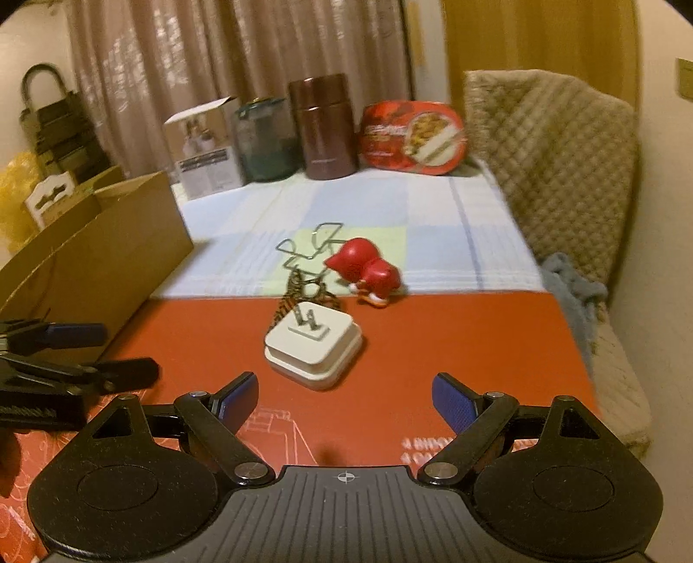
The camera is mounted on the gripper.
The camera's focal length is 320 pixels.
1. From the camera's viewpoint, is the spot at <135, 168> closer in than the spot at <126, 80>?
no
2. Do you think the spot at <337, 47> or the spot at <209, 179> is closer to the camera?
the spot at <209, 179>
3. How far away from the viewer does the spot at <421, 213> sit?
~42.1 cm
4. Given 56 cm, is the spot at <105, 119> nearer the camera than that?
no
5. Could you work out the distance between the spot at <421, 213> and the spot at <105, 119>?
~203.9 cm
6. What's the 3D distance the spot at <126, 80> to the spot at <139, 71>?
~11.6 cm
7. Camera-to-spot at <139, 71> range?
~112.5 cm
